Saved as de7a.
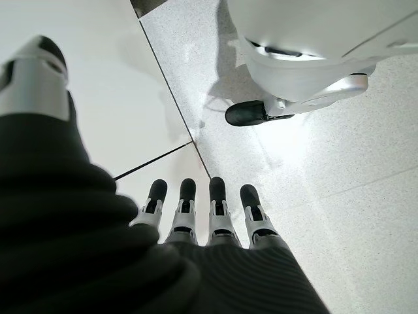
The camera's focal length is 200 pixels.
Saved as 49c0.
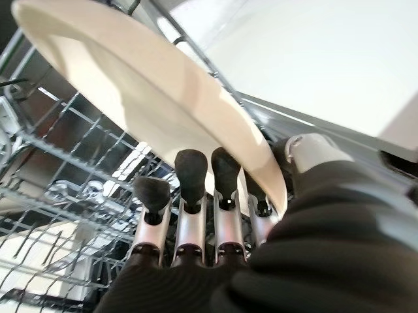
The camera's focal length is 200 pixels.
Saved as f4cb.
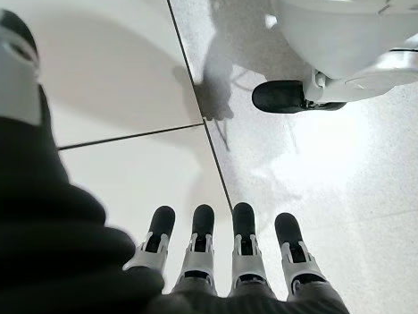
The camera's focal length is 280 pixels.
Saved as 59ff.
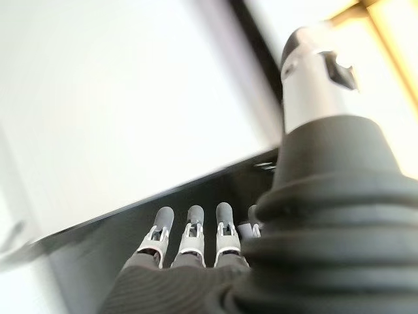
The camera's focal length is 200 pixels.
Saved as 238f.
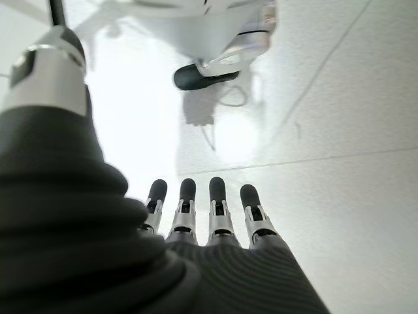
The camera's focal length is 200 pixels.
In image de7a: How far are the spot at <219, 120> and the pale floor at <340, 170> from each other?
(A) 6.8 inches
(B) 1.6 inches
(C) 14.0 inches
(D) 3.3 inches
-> C
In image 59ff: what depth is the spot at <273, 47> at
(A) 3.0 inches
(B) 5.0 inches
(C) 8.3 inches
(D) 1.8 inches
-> C
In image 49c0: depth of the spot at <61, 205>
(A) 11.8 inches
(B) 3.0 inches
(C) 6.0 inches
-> A
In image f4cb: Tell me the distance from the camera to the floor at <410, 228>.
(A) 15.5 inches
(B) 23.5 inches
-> B
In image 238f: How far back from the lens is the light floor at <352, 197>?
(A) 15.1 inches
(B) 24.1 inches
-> B
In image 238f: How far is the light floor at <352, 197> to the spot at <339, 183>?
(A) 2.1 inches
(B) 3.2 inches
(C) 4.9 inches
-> A
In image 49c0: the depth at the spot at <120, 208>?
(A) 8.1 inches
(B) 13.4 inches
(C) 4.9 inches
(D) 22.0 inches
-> B
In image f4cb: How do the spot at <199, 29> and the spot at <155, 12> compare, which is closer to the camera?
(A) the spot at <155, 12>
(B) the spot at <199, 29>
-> A
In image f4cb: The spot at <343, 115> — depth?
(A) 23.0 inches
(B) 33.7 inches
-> A
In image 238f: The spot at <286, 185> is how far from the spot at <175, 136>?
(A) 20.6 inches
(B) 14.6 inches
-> B
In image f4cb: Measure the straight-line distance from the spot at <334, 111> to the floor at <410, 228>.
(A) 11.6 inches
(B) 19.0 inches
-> A
